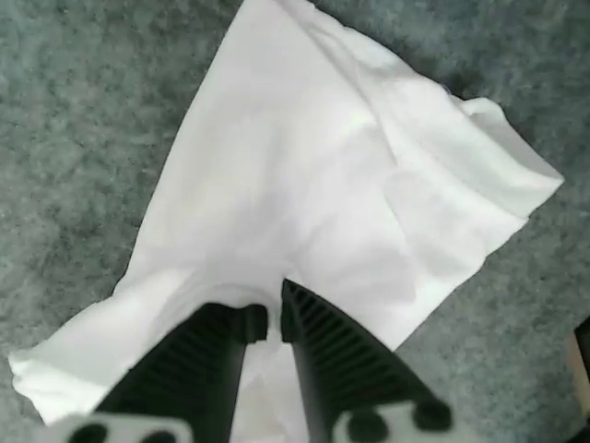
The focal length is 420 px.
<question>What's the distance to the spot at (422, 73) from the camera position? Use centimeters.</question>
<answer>around 16.0 cm</answer>
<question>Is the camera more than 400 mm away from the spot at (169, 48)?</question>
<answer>nope</answer>
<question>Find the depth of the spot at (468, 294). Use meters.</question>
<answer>around 0.195 m</answer>
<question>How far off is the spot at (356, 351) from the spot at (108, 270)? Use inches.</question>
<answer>around 5.6 in</answer>
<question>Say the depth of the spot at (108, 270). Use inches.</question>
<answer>around 7.7 in</answer>
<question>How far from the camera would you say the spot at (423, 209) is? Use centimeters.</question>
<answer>around 15.9 cm</answer>
